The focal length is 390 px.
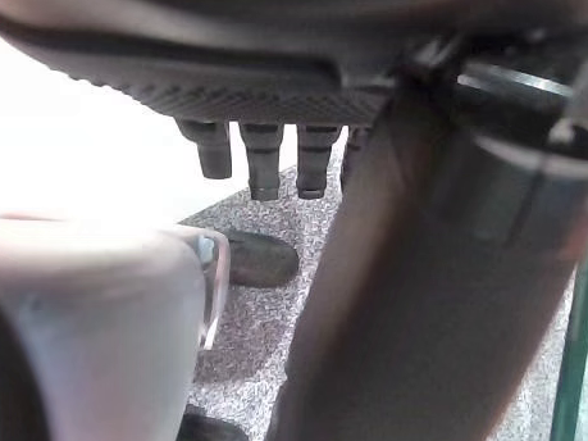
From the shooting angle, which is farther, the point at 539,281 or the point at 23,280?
the point at 23,280

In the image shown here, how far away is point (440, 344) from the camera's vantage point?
75 millimetres

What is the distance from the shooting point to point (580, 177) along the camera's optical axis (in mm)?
63

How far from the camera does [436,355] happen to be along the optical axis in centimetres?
7.5

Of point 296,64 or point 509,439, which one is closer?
point 296,64

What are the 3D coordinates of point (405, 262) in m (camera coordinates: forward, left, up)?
(0.073, -0.021, -0.008)

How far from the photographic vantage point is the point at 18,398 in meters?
0.114

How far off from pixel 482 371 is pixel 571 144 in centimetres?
4.4

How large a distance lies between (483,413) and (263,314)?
1.518 ft

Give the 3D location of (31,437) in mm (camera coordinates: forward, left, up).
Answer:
(116, 80, -66)

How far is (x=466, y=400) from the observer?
0.258 ft

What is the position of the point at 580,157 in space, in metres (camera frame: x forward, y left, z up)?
(0.063, -0.045, 0.010)

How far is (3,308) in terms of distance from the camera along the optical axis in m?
0.113

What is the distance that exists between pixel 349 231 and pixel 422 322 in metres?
0.023

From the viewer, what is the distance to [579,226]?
0.222 feet

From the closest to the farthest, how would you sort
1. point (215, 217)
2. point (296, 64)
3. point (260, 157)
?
1. point (296, 64)
2. point (260, 157)
3. point (215, 217)

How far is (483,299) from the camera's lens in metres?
0.071

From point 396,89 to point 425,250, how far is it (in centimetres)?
2.9

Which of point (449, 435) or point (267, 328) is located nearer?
point (449, 435)

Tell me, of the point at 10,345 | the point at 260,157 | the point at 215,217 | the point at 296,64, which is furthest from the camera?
the point at 215,217

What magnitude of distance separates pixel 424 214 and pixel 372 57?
28mm

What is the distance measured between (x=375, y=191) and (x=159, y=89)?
0.046m

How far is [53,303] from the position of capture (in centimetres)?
12.8
